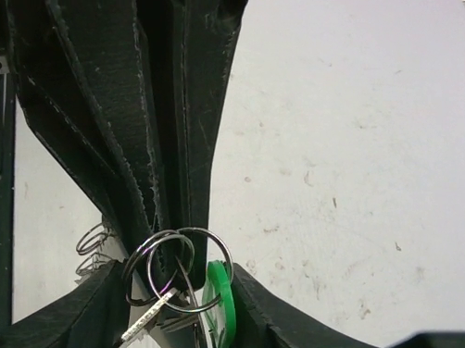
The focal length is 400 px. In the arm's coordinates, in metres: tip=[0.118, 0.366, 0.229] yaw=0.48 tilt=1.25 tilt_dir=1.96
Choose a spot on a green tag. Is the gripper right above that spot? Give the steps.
Green tag: pixel (221, 316)
Spot straight below the gripper: (171, 268)
Offset right in the image ~ 0.004 m
Offset up in the image ~ -0.022 m
Image right, in the arm's axes = (cos(yaw), sin(yaw)) = (cos(0.48), sin(0.48)) = (0.887, 0.462)
Image up, in the arm's axes = (-sin(yaw), cos(yaw)) = (-0.462, 0.887)
Move = offset right * image right + offset up * image up = 0.004 * (0.887, 0.462) + (-0.022) * (-0.462, 0.887) = (0.014, -0.018) m
Target = tip + move = (0.118, 0.366) + (0.014, -0.018) = (0.132, 0.348) m
Distance to move = sqrt(0.014**2 + (-0.018)**2) = 0.023 m
Lined up (within 0.02 m)? 0.023 >= 0.02, so no
